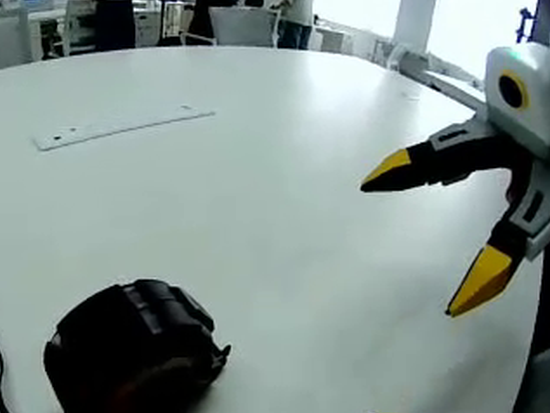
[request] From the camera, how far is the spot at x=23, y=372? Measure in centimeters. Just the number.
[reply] 17.1
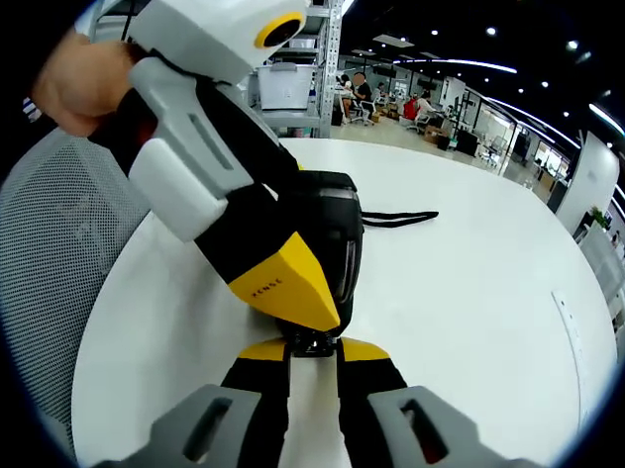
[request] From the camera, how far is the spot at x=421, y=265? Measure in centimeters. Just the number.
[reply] 17.8
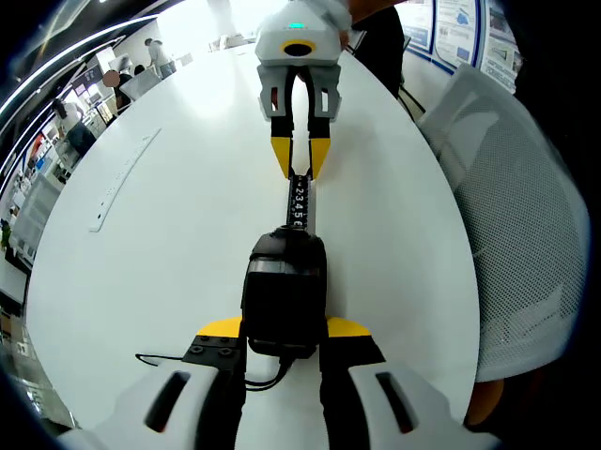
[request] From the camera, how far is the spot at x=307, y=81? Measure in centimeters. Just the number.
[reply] 16.8
